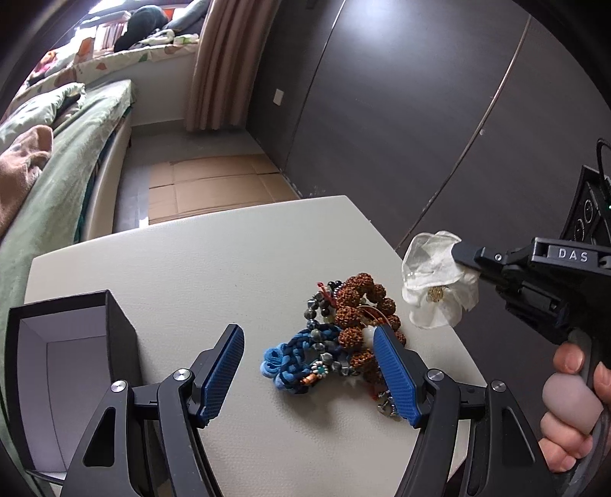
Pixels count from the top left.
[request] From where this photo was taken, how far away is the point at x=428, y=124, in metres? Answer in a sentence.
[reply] The point at x=428, y=124 lies at roughly 0.488 m from the camera.
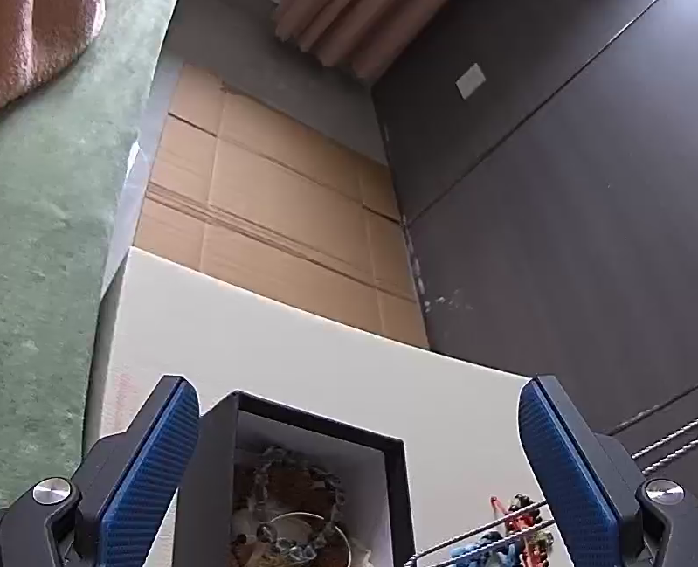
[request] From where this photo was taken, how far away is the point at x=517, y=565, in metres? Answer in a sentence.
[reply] The point at x=517, y=565 lies at roughly 0.359 m from the camera.
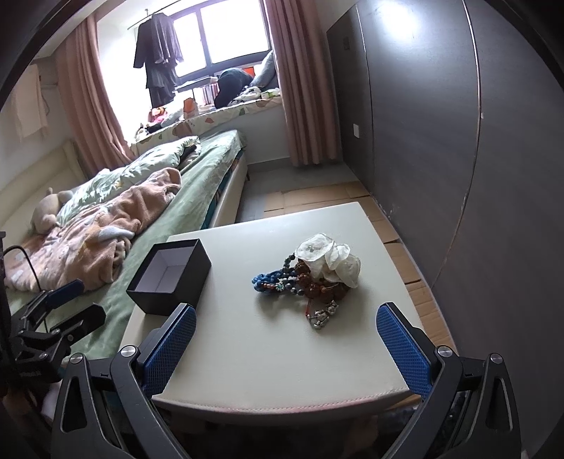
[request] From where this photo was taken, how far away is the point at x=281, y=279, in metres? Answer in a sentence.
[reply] The point at x=281, y=279 lies at roughly 0.308 m from the camera.
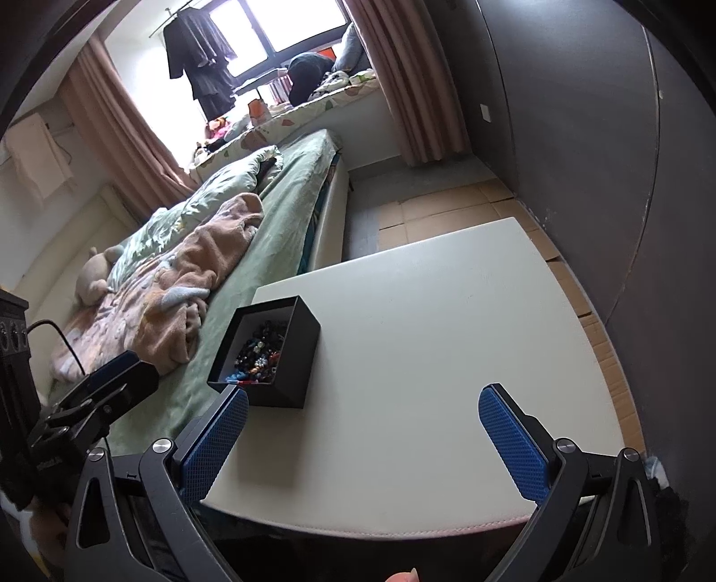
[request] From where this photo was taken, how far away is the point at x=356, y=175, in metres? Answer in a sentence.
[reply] The point at x=356, y=175 lies at roughly 1.715 m from the camera.
